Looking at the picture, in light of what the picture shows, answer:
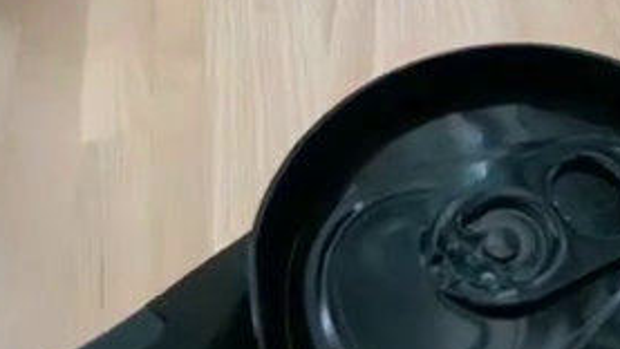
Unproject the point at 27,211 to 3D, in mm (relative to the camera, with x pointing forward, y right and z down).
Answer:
(473, -167, 21)

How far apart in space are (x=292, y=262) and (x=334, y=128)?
0.057 feet

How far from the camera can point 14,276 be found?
1.488ft

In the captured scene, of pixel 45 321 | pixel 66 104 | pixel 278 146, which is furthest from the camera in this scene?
pixel 66 104

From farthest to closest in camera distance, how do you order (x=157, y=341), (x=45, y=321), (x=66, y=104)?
(x=66, y=104) → (x=45, y=321) → (x=157, y=341)

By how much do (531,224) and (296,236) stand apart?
1.21 inches

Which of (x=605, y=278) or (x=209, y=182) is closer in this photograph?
(x=605, y=278)

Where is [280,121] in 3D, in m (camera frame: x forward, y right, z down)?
(0.277, -0.010, -0.020)

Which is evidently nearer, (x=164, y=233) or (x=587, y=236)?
(x=587, y=236)

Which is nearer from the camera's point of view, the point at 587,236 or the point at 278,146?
the point at 587,236

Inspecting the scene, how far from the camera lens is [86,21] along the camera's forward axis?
0.54m

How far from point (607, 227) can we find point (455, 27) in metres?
0.21

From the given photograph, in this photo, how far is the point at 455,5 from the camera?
28.1 cm

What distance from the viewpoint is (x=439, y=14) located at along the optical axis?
0.922ft

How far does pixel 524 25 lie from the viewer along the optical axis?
268 millimetres

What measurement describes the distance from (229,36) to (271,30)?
0.059 ft

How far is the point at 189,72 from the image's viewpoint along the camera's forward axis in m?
0.49

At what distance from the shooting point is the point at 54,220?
465mm

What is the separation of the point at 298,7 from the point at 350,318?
9.26 inches

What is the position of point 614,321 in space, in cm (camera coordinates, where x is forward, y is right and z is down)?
(7.3, 3.2, 1.6)

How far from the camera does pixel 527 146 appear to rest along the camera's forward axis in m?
0.09

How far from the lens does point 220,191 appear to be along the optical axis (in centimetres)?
27.0

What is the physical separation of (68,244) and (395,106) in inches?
15.48
